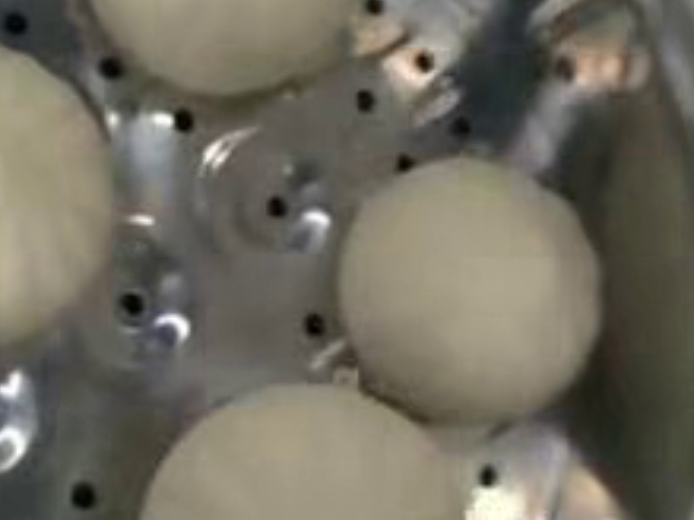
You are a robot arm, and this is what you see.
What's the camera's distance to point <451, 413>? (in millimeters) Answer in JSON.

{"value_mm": 276}

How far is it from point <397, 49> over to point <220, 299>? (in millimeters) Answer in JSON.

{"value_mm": 92}

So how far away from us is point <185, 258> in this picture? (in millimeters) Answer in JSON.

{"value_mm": 290}

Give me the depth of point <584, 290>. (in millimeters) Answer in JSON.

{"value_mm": 273}

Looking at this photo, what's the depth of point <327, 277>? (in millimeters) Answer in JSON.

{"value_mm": 301}

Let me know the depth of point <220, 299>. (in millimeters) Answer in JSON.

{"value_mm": 291}

